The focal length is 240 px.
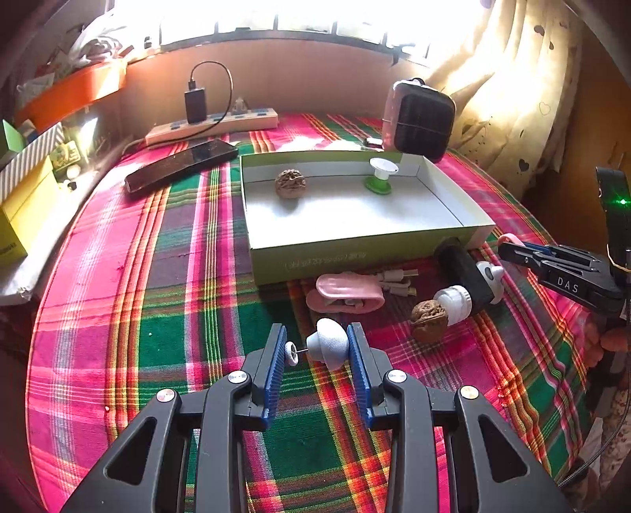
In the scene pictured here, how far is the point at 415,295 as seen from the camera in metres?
0.173

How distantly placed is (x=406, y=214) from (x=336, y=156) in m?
0.103

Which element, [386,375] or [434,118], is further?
[434,118]

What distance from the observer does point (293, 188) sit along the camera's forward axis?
0.221 metres

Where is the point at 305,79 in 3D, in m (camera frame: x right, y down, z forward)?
(-0.023, -0.453, 0.457)

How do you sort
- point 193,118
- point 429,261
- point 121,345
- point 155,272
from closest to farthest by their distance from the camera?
point 121,345
point 155,272
point 429,261
point 193,118

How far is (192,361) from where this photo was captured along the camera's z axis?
129mm

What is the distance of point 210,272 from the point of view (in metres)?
0.173

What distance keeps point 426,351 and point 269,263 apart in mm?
121

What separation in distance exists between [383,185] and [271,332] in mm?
224

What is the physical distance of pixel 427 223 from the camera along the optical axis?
0.240 meters

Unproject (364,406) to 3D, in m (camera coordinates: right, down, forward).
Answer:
(0.016, 0.045, 0.069)

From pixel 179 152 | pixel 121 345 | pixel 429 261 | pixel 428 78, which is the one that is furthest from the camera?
pixel 428 78

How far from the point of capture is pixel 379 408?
6.4 cm

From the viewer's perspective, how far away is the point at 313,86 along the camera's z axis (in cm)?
47.3

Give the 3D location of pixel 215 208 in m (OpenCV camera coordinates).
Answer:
(-0.101, -0.060, 0.224)

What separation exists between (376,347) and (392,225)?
0.129 metres

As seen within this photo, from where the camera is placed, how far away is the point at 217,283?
0.167 m

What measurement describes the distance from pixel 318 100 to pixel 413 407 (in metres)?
0.638

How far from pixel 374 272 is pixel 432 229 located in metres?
0.058

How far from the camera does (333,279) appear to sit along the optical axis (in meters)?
0.148

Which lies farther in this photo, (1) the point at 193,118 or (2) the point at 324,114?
(2) the point at 324,114

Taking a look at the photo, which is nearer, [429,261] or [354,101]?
[429,261]
